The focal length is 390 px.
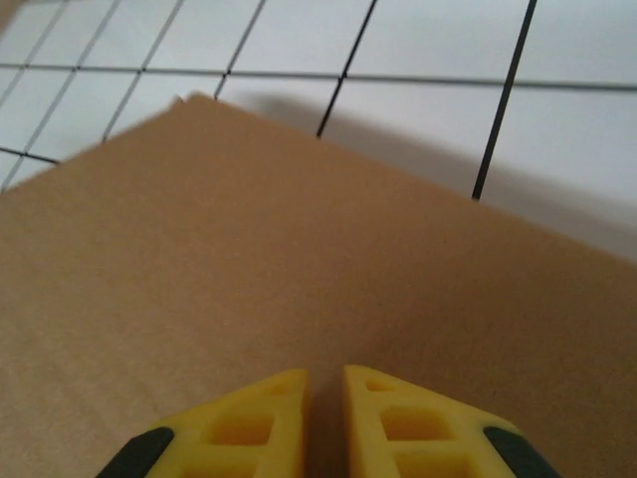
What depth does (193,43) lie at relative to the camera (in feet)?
1.085

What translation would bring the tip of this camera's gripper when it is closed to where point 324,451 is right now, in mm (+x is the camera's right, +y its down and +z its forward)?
(0, 17, 4)

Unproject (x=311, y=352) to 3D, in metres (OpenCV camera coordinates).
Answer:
(-0.002, 0.032, 0.115)

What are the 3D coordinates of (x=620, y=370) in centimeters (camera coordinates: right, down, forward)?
(8.0, 3.4, 10.3)

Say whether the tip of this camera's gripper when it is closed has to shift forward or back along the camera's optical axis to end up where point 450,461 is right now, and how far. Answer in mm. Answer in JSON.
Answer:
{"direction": "back", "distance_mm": 36}

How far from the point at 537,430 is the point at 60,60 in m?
0.512

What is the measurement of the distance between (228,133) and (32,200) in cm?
9.4

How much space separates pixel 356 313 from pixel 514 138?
13.6 centimetres

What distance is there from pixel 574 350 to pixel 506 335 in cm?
1.8

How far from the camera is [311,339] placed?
11.7 centimetres

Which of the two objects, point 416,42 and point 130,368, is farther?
point 416,42

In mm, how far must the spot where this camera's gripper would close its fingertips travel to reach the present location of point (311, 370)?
19

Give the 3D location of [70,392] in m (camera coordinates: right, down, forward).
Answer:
(-0.074, 0.045, 0.117)

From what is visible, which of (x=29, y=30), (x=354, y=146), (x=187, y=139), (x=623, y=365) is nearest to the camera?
(x=623, y=365)

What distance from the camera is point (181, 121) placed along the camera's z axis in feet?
0.659

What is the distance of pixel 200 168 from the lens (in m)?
0.174

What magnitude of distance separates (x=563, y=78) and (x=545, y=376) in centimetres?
16.5

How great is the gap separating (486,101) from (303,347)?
0.560ft

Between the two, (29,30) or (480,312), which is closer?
(480,312)

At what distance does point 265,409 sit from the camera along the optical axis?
0.070 m

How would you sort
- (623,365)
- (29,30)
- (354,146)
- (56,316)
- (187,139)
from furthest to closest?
1. (29,30)
2. (354,146)
3. (187,139)
4. (56,316)
5. (623,365)

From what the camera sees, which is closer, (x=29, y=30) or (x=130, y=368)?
(x=130, y=368)

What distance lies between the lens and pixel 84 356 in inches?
4.87

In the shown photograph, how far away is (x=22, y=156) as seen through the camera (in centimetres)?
36.8

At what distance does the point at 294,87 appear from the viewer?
26.7 centimetres

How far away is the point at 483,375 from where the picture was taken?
106mm

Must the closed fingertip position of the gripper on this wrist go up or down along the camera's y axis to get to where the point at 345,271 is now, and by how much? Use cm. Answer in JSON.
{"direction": "up", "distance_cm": 2.5}
